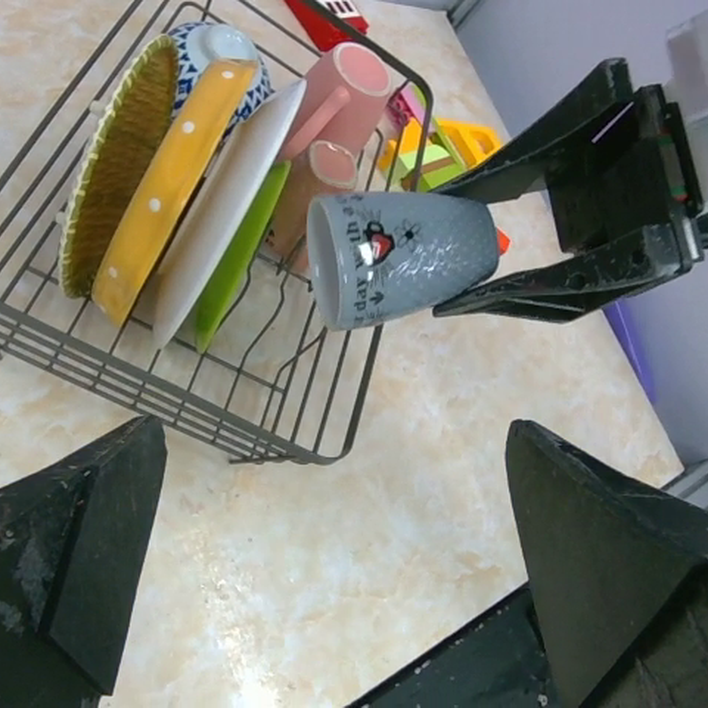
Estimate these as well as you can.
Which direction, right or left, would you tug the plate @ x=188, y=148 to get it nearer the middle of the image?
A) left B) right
B)

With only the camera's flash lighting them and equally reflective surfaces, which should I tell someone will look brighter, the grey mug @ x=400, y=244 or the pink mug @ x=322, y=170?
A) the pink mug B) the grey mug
B)

